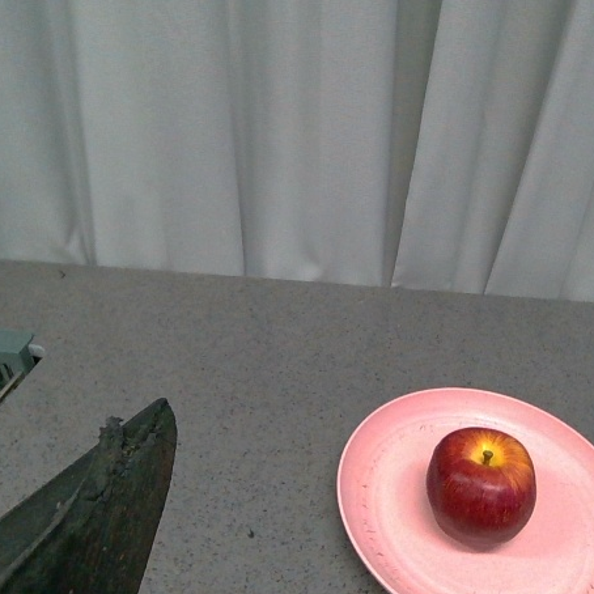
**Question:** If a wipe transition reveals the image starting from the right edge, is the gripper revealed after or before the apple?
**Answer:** after

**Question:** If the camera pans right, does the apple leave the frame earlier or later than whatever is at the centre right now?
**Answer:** later

